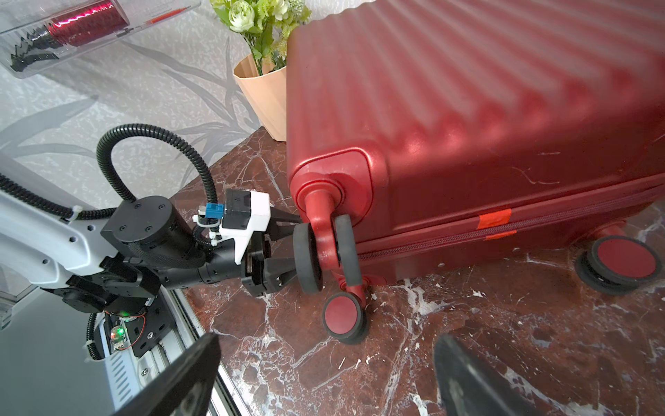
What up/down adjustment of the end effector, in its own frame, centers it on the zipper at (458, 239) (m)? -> 0.051 down
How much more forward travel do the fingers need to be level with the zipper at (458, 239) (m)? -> 0.152
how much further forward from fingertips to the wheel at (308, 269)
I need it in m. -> 0.072
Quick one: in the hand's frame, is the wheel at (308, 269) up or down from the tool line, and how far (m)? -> 0.025 down
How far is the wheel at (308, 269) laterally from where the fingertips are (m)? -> 0.013 left
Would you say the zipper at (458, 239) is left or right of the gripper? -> right
